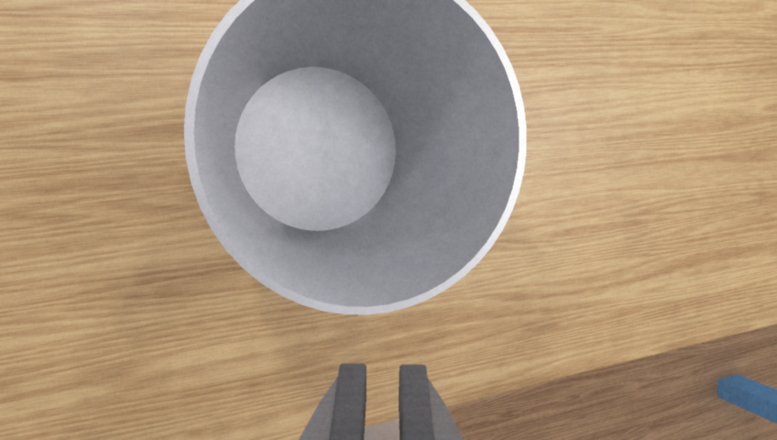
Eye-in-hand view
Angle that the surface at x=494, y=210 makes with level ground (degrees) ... 86
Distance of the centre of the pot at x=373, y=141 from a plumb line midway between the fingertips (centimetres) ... 7.4
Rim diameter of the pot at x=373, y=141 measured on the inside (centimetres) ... 16.3
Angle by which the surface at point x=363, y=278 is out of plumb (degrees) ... 9
